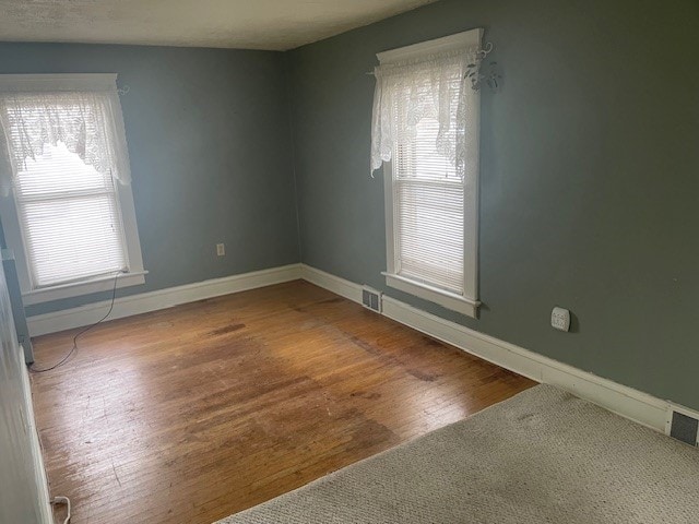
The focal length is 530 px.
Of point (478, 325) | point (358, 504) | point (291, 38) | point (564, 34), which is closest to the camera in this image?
point (358, 504)

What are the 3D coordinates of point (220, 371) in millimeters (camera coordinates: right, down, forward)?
(-822, 697, 3369)

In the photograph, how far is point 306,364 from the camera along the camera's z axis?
3428 mm

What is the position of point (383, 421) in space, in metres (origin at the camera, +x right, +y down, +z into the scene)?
(0.18, 0.82, 2.71)

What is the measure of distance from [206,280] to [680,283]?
377cm

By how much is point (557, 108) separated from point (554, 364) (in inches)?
53.8

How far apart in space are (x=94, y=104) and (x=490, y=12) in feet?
9.63

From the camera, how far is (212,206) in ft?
15.7

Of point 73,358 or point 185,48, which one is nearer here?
point 73,358

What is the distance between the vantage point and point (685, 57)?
2160 mm

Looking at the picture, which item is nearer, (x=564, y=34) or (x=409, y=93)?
(x=564, y=34)

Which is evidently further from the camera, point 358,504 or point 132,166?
point 132,166

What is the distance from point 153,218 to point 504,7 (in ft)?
10.4

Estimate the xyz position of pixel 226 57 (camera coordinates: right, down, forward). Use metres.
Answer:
(-1.07, -1.78, 4.61)

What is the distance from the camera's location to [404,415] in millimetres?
2762

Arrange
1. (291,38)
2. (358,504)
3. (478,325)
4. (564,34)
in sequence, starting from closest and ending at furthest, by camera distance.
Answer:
(358,504)
(564,34)
(478,325)
(291,38)

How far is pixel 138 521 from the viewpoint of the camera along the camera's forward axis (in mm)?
2096

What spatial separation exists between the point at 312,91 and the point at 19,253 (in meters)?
2.67

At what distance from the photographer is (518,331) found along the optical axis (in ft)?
10.3

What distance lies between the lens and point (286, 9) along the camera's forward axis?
318 cm

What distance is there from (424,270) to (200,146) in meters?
2.27

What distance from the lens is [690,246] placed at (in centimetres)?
226

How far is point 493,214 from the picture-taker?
124 inches
